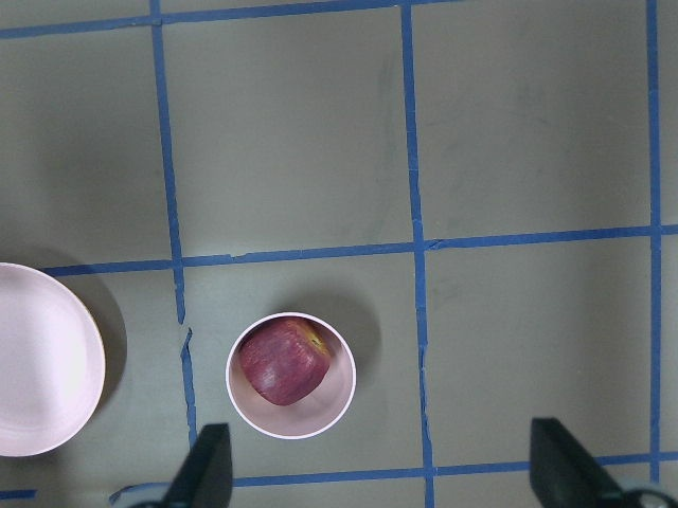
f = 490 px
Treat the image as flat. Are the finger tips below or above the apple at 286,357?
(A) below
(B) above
A
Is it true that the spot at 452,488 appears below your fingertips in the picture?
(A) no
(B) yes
B
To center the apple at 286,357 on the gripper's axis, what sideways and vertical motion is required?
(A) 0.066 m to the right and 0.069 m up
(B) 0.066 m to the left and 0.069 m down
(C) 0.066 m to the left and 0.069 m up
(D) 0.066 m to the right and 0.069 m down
B
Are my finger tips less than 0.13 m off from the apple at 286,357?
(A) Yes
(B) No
B
